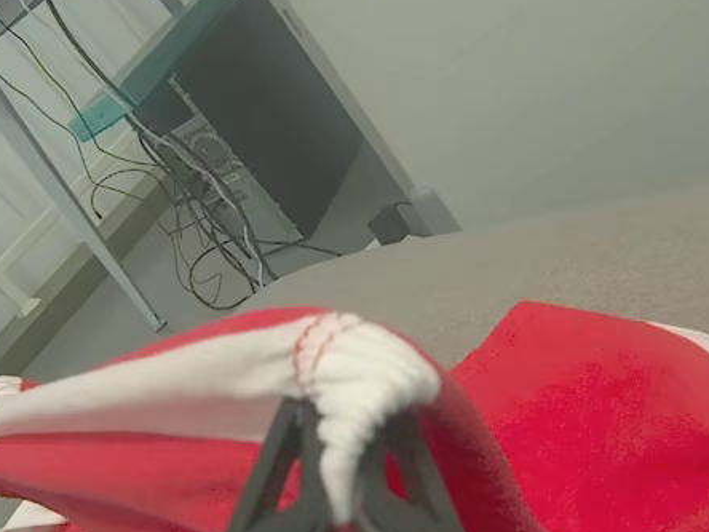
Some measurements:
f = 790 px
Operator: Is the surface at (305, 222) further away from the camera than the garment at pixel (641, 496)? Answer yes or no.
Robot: yes
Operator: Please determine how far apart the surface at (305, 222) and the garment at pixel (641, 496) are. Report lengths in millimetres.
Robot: 1445
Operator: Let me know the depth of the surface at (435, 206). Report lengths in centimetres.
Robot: 99.6
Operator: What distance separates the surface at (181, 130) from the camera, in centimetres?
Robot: 151.3
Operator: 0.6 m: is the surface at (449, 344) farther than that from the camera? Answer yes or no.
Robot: no
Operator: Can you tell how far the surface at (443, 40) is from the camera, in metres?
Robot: 0.818
